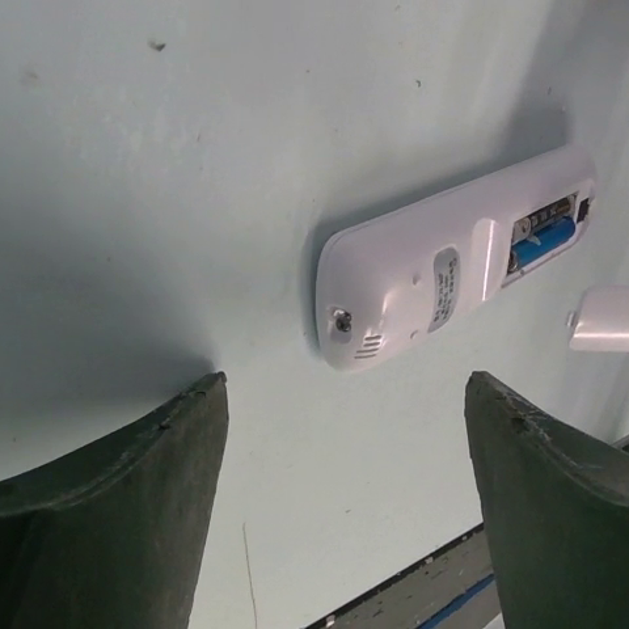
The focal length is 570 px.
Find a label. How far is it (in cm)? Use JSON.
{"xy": [448, 271], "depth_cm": 16.9}
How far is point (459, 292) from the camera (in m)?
0.177
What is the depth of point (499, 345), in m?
0.268
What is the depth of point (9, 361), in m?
0.110
